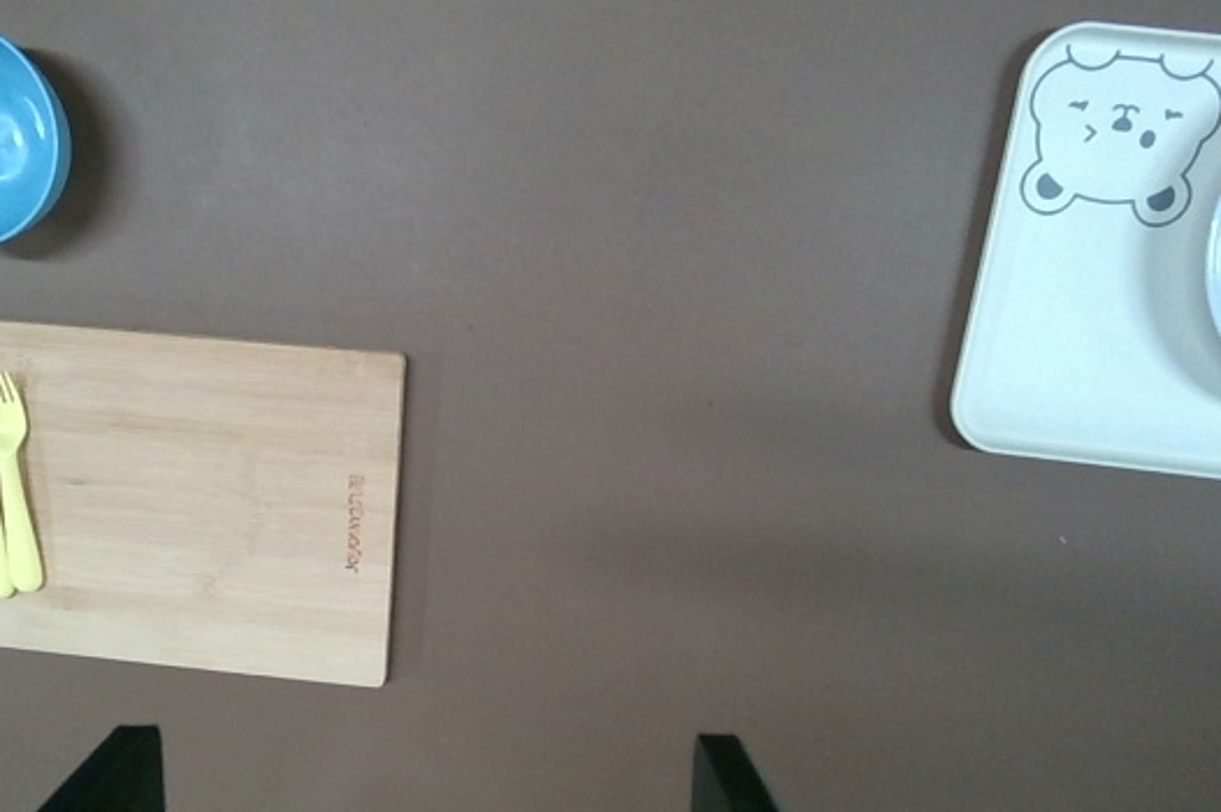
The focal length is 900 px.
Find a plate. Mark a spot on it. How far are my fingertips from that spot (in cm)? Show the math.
Where the fingertips would meet: pixel (429, 783), depth ≈ 16.4 cm
Plate: pixel (1089, 363), depth ≈ 57.8 cm
Ahead = object depth - fingertip depth = 57.8 - 16.4 = 41.4 cm
Right of the fingertips ≈ 40.2 cm
Down from the fingertips ≈ -11.5 cm
Straight-line distance = sqrt(ahead^2 + right^2 + down^2) = sqrt(41.4^2 + 40.2^2 + (-11.5)^2) = 58.8 cm
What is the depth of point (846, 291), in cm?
58.1
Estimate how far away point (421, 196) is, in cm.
58.3
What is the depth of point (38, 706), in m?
0.671
